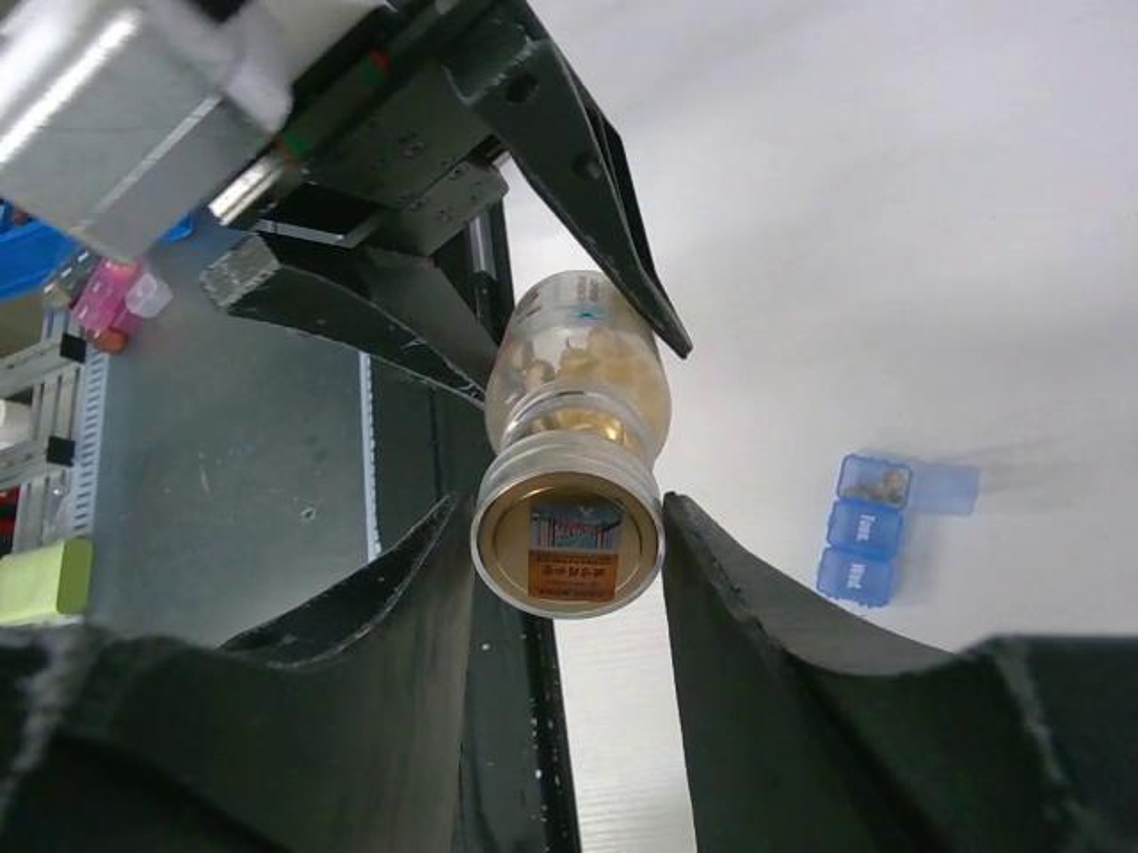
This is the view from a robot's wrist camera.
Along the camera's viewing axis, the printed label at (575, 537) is 5 in out.
